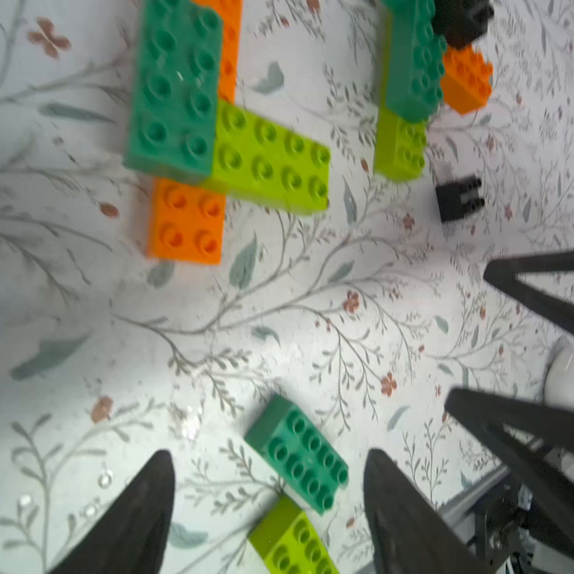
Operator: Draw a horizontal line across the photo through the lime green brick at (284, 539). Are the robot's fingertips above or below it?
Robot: above
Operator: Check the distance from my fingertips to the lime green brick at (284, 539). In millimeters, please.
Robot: 114
